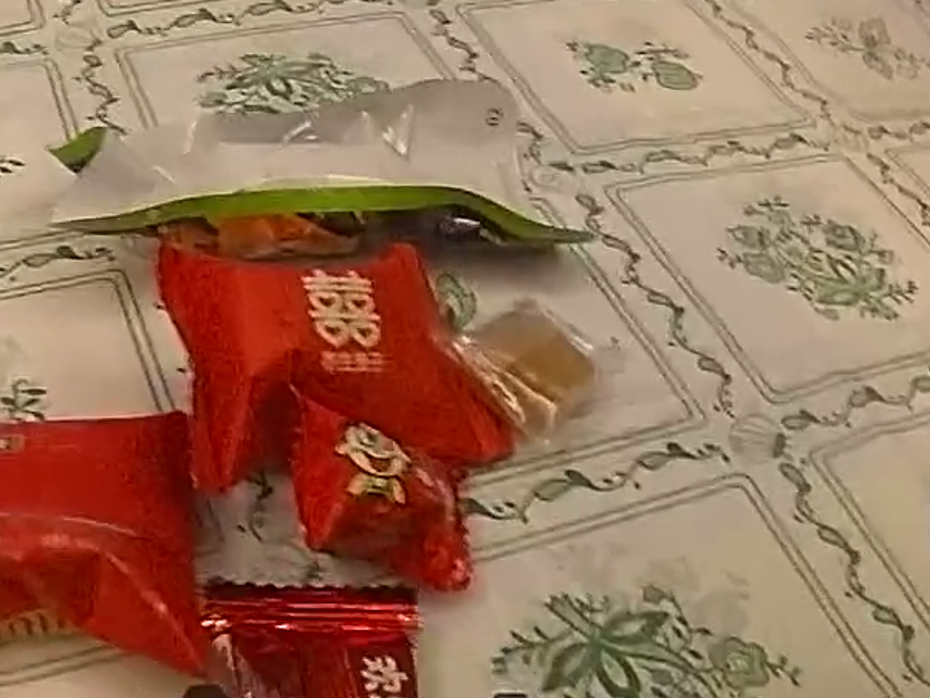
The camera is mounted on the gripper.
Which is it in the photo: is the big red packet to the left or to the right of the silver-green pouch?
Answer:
left
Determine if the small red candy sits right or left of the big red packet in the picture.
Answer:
right
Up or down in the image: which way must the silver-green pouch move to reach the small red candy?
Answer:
down
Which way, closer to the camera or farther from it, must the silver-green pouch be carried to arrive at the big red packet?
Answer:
closer
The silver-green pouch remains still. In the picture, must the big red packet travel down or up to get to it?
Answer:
up
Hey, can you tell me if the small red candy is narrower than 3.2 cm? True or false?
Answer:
true
